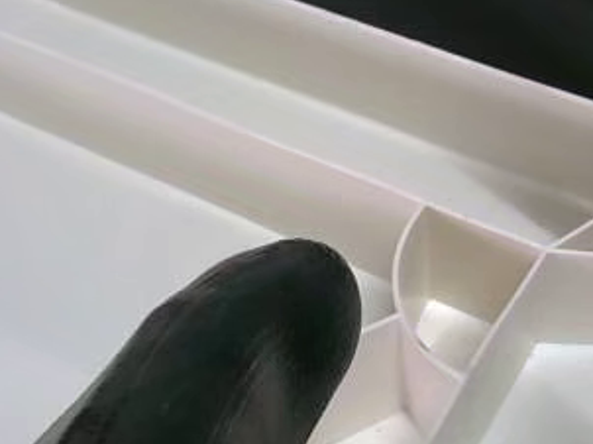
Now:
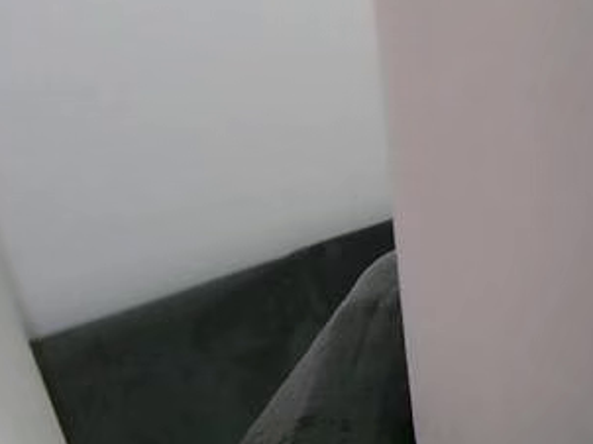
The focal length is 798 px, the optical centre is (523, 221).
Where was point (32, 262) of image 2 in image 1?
out of view
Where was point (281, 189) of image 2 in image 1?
out of view
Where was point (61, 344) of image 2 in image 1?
out of view
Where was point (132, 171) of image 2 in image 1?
out of view
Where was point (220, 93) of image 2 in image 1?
out of view
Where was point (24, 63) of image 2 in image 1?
out of view
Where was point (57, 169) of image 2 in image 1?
out of view
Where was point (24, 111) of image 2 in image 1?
out of view
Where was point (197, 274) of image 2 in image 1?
out of view
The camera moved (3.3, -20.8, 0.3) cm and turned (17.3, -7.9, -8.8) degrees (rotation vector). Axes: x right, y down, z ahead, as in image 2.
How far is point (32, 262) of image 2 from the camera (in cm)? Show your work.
In image 1: out of view, so can't triangulate
Depth ≈ 47.9 cm
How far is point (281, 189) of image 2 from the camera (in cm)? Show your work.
In image 1: out of view, so can't triangulate
Depth ≈ 56.6 cm
